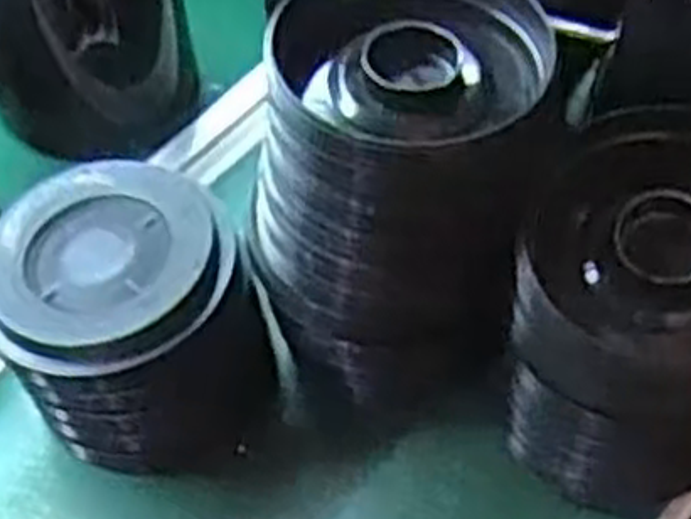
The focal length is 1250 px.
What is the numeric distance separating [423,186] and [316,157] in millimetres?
64

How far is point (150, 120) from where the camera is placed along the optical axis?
781 mm

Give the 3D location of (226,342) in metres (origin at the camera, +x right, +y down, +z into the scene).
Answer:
(-0.065, 0.046, 0.682)

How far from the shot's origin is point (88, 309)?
574 mm

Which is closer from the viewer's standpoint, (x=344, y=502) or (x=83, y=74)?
(x=344, y=502)

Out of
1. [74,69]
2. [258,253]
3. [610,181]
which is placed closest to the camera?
[610,181]

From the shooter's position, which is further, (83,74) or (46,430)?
(83,74)

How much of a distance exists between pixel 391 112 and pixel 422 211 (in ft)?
0.214

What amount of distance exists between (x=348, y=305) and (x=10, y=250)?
0.164 m

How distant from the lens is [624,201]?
53.7 cm

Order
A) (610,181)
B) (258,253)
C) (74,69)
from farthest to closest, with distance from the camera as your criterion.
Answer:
1. (74,69)
2. (258,253)
3. (610,181)

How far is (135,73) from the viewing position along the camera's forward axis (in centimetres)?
76.4

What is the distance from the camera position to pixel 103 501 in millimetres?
621

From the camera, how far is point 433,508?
60.8 cm

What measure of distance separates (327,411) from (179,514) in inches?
3.68

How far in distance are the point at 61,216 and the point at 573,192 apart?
0.245 m

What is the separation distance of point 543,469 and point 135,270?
22.4cm

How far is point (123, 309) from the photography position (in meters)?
0.567

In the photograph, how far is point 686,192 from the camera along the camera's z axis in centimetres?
53.1

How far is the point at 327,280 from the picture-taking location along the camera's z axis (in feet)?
1.971

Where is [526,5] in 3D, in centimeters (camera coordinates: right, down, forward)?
(7.8, -11.0, 54.3)

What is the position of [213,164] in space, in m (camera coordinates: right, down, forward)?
(-0.079, -0.057, 0.755)

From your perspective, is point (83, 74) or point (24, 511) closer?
point (24, 511)
